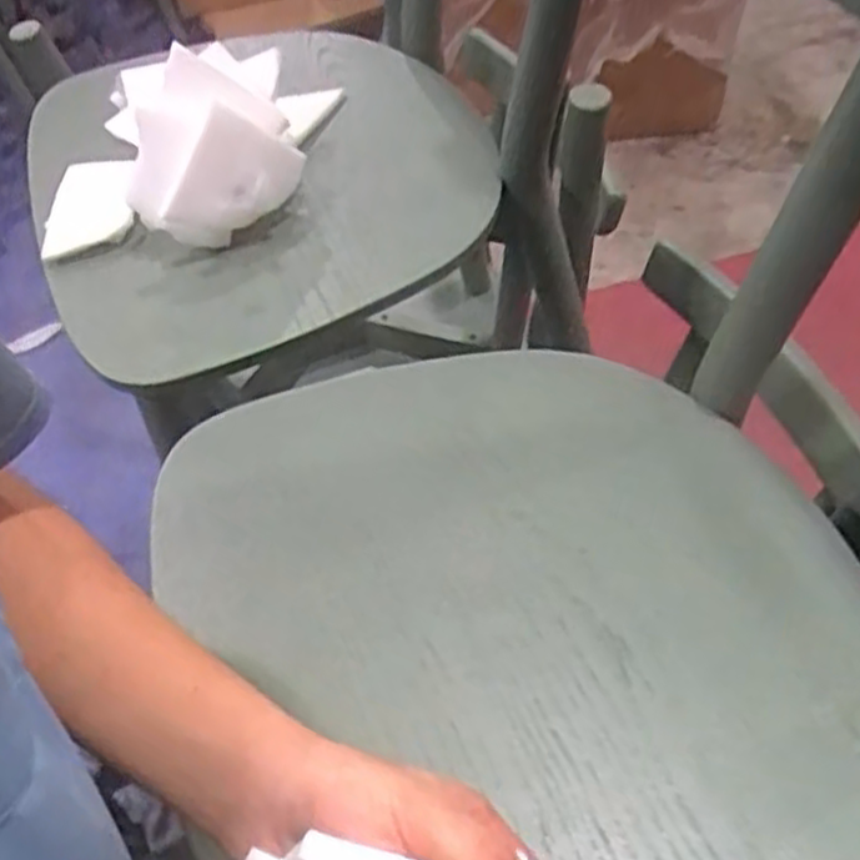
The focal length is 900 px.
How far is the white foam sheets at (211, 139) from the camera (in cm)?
79.7
